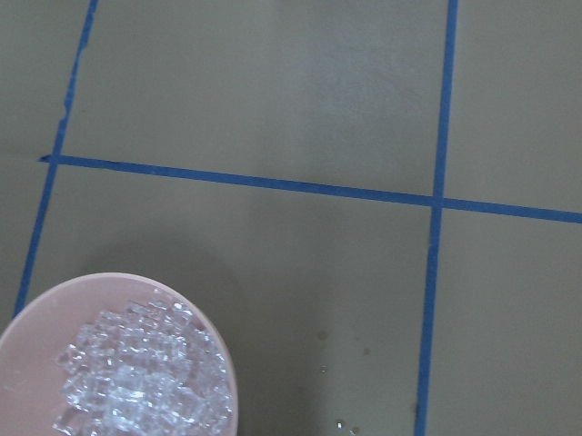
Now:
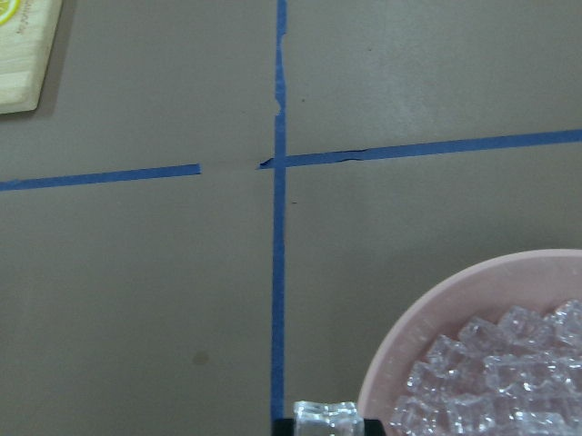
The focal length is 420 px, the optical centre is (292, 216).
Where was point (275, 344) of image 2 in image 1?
[20, 297]
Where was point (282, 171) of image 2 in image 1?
[54, 166]
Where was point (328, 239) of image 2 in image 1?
[74, 227]
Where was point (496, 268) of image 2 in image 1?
[101, 279]
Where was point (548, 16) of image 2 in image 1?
[278, 81]
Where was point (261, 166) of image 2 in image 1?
[40, 159]
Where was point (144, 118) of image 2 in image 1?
out of view
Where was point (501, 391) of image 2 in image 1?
[126, 351]
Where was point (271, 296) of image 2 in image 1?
[25, 262]
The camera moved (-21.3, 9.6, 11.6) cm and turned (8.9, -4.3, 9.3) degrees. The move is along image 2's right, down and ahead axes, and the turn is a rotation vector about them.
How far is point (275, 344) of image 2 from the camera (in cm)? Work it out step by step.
In image 1: (20, 297)
Lens distortion: small
With the camera's turn undone = (20, 297) rotated by (-8.9, 4.3, -9.3) degrees = (72, 403)
Parallax in x = 72 - 275 = -203 px
Pixels from centre = 72 - 292 = -220 px
Depth = (focal length × move right - pixels from centre × move ahead) / parallax = (420 × (-21.3) - (-220) × 11.6) / (-203) = (-8946 - (-2552)) / (-203) = -6394 / (-203) = 31.5 cm
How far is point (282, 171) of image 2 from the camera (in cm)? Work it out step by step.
In image 1: (54, 166)
Lens distortion: small
With the camera's turn undone = (54, 166) rotated by (-8.9, 4.3, -9.3) degrees = (94, 267)
Parallax in x = 94 - 282 = -188 px
Pixels from centre = 94 - 292 = -198 px
Depth = (focal length × move right - pixels from centre × move ahead) / parallax = (420 × (-21.3) - (-198) × 11.6) / (-188) = (-8946 - (-2296.8)) / (-188) = -6649.2 / (-188) = 35.4 cm
